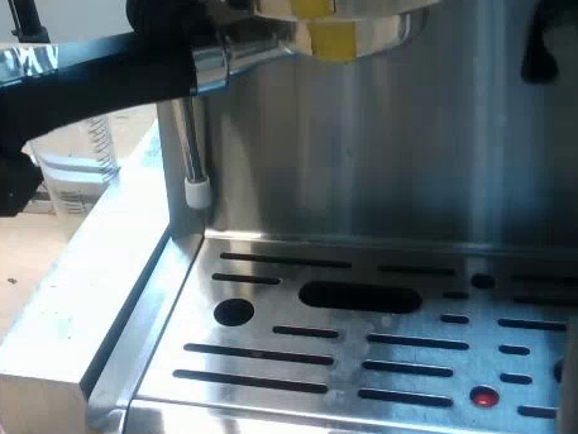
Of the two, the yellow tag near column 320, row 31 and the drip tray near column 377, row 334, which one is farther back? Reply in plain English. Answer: Of the yellow tag near column 320, row 31 and the drip tray near column 377, row 334, the more remote from the camera is the drip tray.
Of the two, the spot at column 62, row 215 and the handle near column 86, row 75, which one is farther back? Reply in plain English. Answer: Of the spot at column 62, row 215 and the handle near column 86, row 75, the more remote from the camera is the spot at column 62, row 215.
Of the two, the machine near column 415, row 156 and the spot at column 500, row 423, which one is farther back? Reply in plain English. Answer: Of the machine near column 415, row 156 and the spot at column 500, row 423, the more remote from the camera is the machine near column 415, row 156.
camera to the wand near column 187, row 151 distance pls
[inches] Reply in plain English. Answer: The range from the camera to the wand near column 187, row 151 is 14 in.
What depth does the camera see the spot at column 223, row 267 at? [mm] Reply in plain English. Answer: Seen from the camera, the spot at column 223, row 267 lies at a depth of 377 mm.
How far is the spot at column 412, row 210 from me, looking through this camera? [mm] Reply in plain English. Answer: The z-distance from the camera to the spot at column 412, row 210 is 370 mm.
